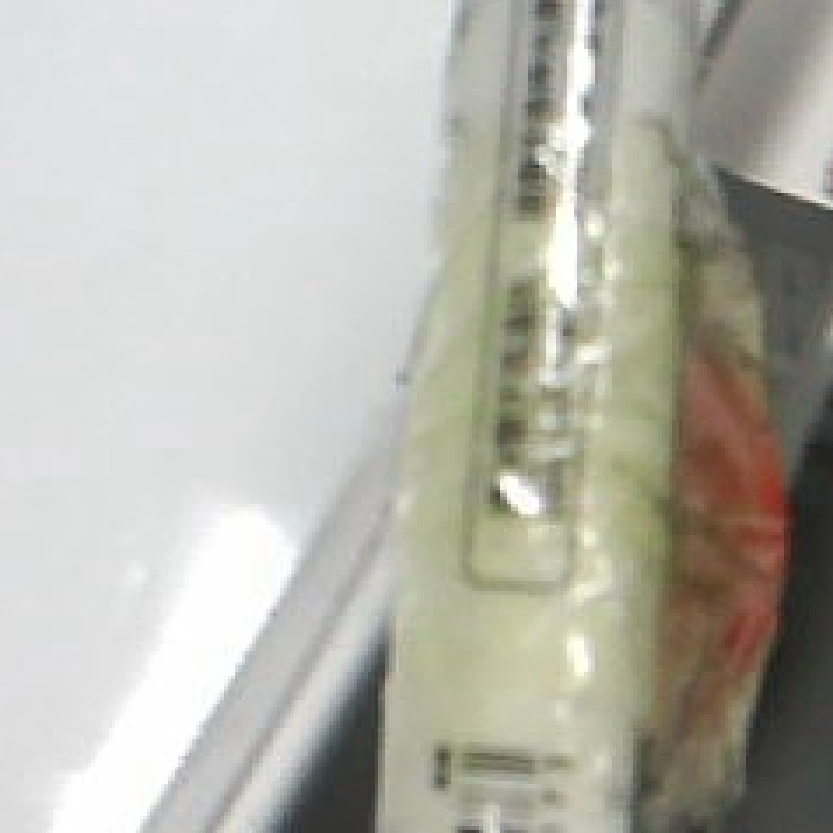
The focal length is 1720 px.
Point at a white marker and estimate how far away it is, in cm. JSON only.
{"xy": [537, 442], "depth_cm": 9.1}
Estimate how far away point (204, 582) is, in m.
0.30
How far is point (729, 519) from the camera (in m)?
0.12
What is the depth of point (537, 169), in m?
0.09
